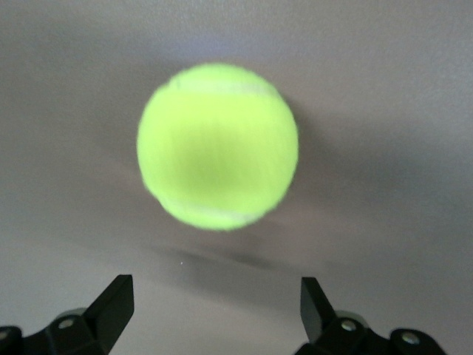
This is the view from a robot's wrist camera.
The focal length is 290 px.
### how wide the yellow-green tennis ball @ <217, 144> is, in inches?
About 3.1 inches

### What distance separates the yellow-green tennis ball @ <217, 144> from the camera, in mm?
About 134 millimeters

